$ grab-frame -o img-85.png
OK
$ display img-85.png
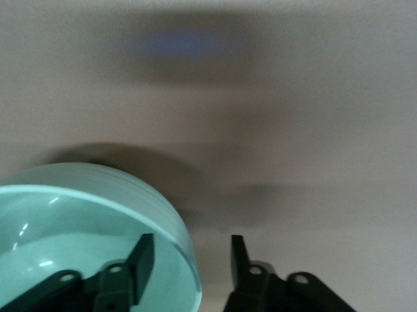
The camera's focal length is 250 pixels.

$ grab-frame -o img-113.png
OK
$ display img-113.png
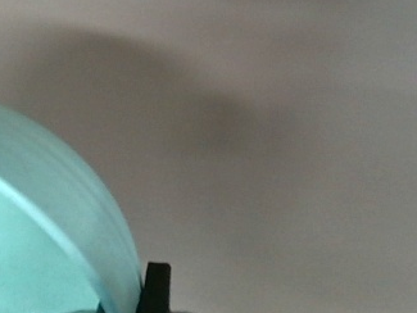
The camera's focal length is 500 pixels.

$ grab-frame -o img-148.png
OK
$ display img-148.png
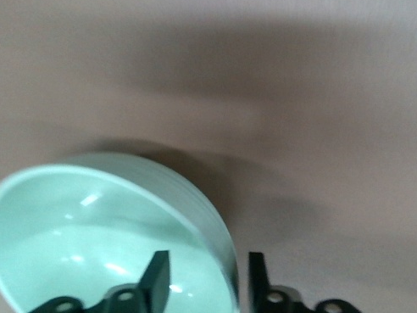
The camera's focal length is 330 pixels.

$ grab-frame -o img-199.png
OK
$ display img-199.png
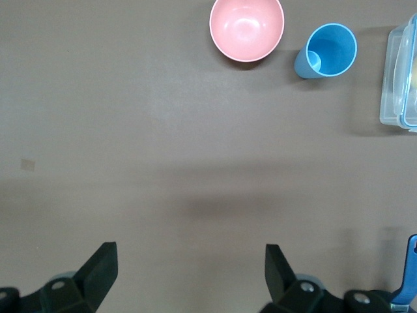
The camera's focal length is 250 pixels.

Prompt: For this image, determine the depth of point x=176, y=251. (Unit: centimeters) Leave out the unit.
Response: 57.1

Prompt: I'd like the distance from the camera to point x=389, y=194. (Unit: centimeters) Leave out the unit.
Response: 54.4

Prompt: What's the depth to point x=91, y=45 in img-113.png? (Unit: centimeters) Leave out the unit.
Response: 23.8

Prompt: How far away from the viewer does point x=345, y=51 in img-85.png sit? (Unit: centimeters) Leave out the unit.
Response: 12.9

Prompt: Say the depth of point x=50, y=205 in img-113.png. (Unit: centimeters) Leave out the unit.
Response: 11.6

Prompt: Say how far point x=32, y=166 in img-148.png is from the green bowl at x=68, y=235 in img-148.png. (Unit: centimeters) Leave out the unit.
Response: 5.3

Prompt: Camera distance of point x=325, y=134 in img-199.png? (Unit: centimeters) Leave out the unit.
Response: 52.9

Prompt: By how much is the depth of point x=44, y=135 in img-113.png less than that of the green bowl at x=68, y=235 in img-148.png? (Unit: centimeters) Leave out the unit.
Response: 6.8

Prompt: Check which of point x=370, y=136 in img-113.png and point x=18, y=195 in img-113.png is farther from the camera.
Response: point x=370, y=136 in img-113.png

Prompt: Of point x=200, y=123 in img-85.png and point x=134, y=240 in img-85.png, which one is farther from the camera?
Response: point x=134, y=240 in img-85.png

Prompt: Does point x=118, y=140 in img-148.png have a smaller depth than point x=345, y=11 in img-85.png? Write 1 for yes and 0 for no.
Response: 0

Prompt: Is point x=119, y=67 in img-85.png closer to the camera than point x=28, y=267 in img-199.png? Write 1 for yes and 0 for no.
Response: 1

